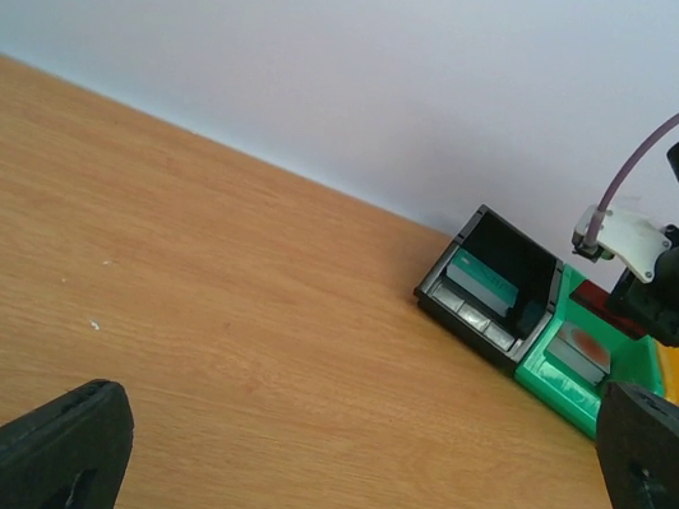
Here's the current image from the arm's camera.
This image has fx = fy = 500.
Please report the distance between the lens and the spot at (536,333). (in centimeters) No need to be exact. Answer in JSON. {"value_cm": 47}
How distant is the spot at (226,287) from the spot at (139,371)? (in centimeters) No need to be exact. Answer in JSON. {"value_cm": 11}
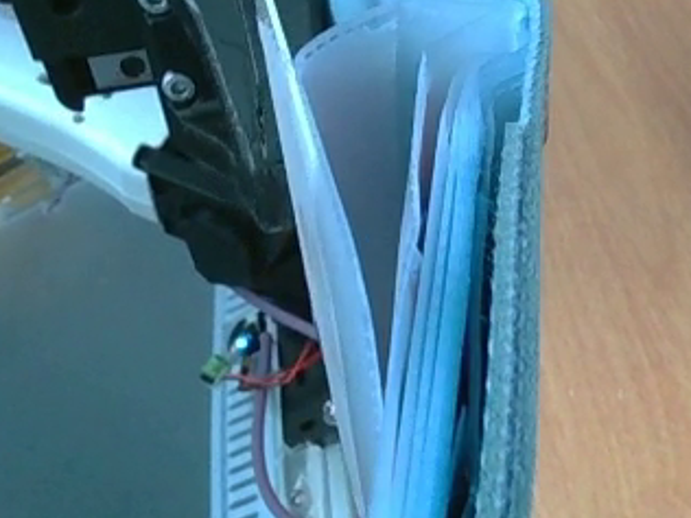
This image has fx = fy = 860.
Please report the distance between the lens and the spot at (134,420). (in centimeters) No need to be exact. Answer in JSON. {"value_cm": 55}
How distant is the spot at (20,184) from the spot at (394,475)? (in centimeters) No need to be exact. Answer in JSON. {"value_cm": 82}
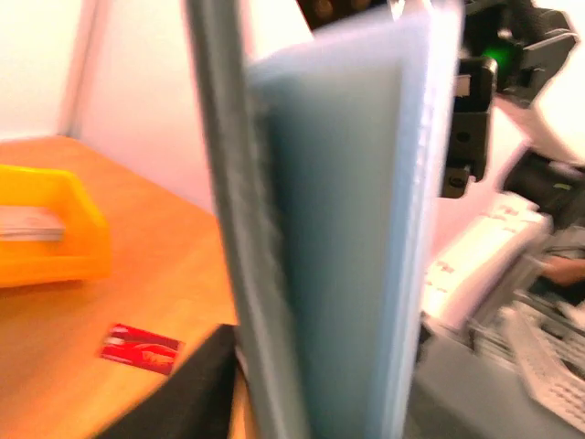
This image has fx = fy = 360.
Please report the distance between the lens and the spot at (473,84). (in centimeters) No need to be exact. Answer in JSON. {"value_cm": 17}
How distant is the spot at (501,56) from the spot at (103,176)? (in centimeters) No need to be exact. Answer in JSON. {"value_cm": 70}
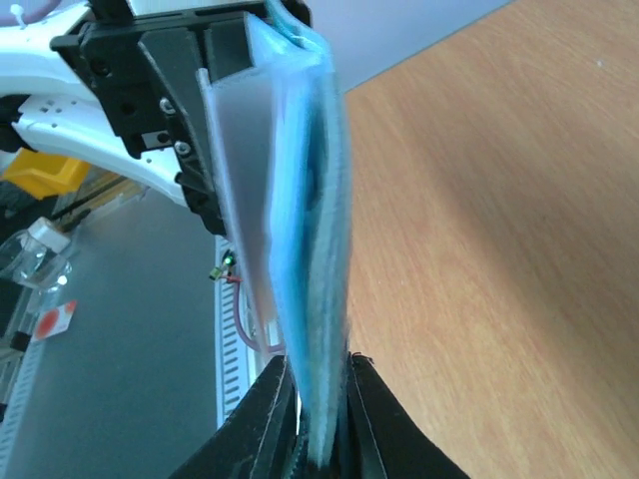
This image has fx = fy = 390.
Please report the distance between the lens and the spot at (420,160). (in centimeters) No need to be exact. Answer in JSON. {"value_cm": 48}
How distant is the spot at (420,160) from the spot at (320,279)? (in centimeters) No need to be exact. Answer in JSON. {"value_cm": 44}
